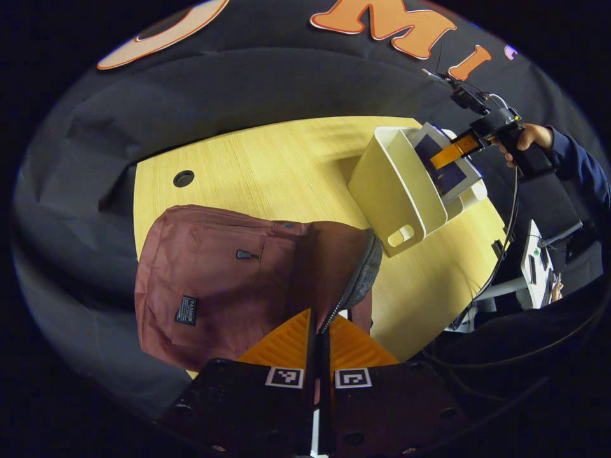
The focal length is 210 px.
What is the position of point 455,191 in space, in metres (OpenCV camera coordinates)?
(0.299, -0.088, 0.323)

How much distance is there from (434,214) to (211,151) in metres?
0.58

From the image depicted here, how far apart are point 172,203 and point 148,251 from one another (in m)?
0.19

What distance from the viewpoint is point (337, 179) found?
507mm

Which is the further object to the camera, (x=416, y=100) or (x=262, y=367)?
(x=416, y=100)

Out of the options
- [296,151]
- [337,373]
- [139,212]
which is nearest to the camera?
[337,373]

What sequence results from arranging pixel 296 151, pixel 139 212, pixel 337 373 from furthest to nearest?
pixel 296 151, pixel 139 212, pixel 337 373

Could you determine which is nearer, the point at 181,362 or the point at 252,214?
the point at 181,362

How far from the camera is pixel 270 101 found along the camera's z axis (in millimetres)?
428

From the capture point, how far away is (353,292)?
5.02 inches

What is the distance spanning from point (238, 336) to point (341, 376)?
258 millimetres

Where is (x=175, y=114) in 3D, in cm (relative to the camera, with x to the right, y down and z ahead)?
(-30.5, -30.7, 33.1)

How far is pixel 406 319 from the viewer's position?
14.54 inches

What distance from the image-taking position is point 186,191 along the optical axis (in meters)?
0.43

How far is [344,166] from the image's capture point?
1.745 feet

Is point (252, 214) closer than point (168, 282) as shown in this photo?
No

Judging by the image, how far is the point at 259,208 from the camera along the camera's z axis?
1.432 feet

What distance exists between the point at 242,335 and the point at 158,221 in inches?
9.87

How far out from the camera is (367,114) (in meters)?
0.65

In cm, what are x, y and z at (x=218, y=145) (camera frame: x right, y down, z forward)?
(-24.9, -27.0, 50.0)

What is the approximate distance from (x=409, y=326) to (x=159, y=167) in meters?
0.79

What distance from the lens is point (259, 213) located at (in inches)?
16.95

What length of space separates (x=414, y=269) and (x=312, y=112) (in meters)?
0.59
